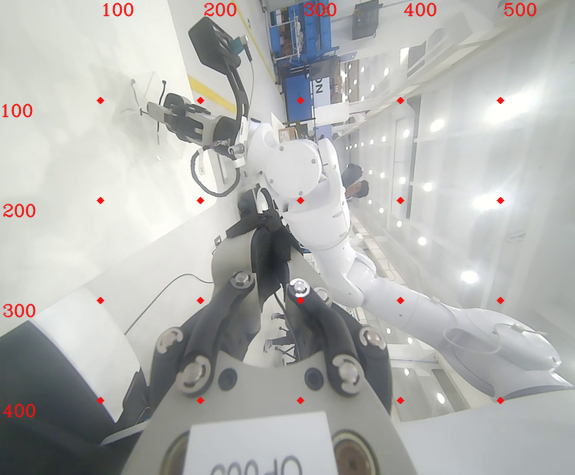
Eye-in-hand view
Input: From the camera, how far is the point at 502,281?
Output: ~4.05 metres
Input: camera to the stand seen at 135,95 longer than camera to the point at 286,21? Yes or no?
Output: No
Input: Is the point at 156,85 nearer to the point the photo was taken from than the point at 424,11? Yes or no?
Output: Yes
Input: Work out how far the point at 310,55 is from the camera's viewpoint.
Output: ~5.02 metres
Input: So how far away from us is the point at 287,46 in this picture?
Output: ~4.95 metres
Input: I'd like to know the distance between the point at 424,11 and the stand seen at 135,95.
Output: ~6.79 metres
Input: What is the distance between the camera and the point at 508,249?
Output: ~3.92 metres
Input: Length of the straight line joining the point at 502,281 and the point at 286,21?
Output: ~7.27 metres
